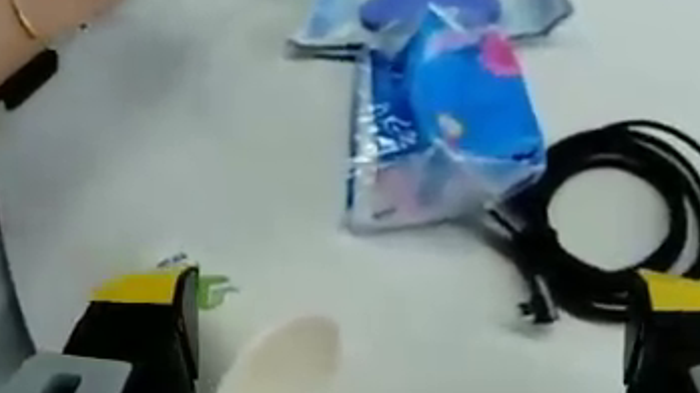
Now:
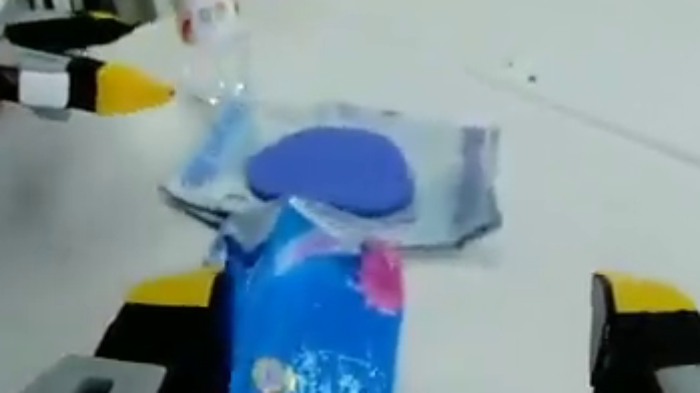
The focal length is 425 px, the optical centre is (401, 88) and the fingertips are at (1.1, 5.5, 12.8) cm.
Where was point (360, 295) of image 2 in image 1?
[489, 70]
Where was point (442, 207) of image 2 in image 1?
[525, 13]
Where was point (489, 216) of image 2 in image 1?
[564, 8]
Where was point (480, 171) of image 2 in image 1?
out of view
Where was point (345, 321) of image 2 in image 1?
[486, 86]
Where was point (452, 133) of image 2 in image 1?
out of view
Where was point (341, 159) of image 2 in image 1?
out of view
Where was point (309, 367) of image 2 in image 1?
[474, 117]
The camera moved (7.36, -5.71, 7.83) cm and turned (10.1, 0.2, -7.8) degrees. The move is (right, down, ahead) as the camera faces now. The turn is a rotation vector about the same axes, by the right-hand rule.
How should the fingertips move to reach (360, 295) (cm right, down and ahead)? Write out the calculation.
Same point in image 1: (489, 70)
Lens distortion: too large to triangulate
Depth by eye ≈ 18.3 cm
Right of the camera ≈ -2.0 cm
Down from the camera ≈ 9.8 cm
From the fingertips = (right, down, depth) - fingertips = (-2.0, 9.8, 18.3) - (1.1, 5.5, 12.8) = (-3.1, 4.3, 5.5) cm
Between the fingers? no
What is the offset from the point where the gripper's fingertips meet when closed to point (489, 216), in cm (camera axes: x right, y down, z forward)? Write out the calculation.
Same point in image 1: (564, 8)
Lens distortion: too large to triangulate
Depth by eye ≈ 20.7 cm
Right of the camera ≈ 4.5 cm
Down from the camera ≈ 6.6 cm
From the fingertips = (right, down, depth) - fingertips = (4.5, 6.6, 20.7) - (1.1, 5.5, 12.8) = (3.4, 1.1, 7.9) cm
Between the fingers? no
